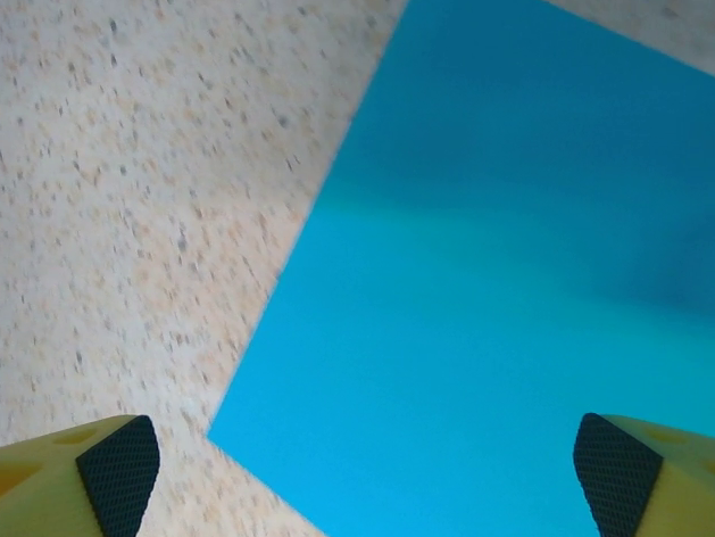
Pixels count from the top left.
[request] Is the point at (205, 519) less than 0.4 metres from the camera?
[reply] yes
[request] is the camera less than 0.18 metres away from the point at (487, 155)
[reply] yes
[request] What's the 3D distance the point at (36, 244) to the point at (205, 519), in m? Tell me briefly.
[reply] The distance is about 0.145 metres.
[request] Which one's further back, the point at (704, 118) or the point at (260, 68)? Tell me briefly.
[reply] The point at (260, 68) is deeper.
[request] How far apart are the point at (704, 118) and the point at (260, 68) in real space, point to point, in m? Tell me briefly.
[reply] Looks like 0.127 metres.
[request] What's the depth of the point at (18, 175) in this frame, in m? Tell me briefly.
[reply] Estimated at 0.197 metres.
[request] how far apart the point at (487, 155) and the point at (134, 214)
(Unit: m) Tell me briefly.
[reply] Best guess: 0.136 metres.
